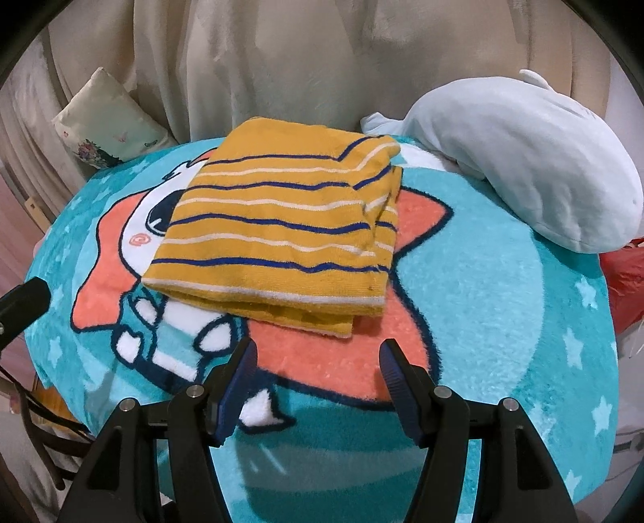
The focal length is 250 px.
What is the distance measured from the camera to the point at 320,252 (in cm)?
16.9

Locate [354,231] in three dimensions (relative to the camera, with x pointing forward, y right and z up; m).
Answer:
(0.175, 0.026, 0.034)

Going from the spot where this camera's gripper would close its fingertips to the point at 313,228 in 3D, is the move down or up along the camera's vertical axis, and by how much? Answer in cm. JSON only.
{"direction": "up", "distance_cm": 7.3}

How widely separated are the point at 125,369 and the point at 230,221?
18.0cm

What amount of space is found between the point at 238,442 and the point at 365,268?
0.155m

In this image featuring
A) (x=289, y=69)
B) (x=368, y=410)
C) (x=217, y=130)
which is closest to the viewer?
(x=368, y=410)

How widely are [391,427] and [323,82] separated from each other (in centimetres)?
45.9

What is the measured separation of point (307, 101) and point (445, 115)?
0.237 meters

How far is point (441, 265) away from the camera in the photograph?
0.206 m

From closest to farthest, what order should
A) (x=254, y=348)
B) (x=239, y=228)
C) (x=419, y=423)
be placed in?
(x=419, y=423), (x=254, y=348), (x=239, y=228)

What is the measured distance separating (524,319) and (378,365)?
0.474 ft

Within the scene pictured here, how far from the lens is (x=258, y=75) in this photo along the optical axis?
31.0 cm

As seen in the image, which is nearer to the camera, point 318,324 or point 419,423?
point 419,423

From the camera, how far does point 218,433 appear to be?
61mm

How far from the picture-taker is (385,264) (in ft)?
0.614

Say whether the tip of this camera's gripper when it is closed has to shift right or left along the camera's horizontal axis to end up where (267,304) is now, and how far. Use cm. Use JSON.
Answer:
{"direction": "left", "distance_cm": 4.0}

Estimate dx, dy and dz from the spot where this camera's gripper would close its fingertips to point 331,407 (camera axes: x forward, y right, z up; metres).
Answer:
(0.028, 0.008, -0.054)

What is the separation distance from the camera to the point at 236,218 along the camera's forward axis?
19.3 centimetres

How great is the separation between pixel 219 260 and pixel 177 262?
0.051 meters

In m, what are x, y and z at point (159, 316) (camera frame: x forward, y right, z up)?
(0.205, -0.155, -0.037)

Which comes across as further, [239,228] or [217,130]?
[217,130]

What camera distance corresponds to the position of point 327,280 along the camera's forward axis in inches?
6.11

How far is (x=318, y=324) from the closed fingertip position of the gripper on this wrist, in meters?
0.048

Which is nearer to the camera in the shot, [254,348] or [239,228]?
[254,348]

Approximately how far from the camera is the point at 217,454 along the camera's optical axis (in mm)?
139

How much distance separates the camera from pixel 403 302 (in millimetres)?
195

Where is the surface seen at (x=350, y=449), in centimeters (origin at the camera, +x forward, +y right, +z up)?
(13.9, 2.2, -11.7)
